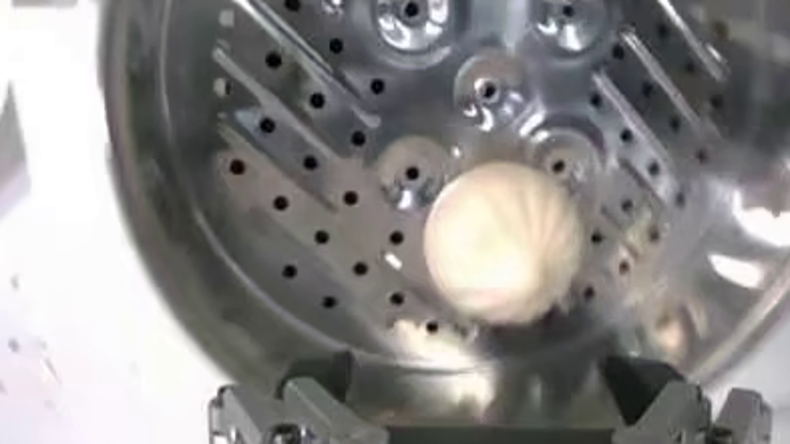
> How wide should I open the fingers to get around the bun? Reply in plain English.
Roughly 71 mm.
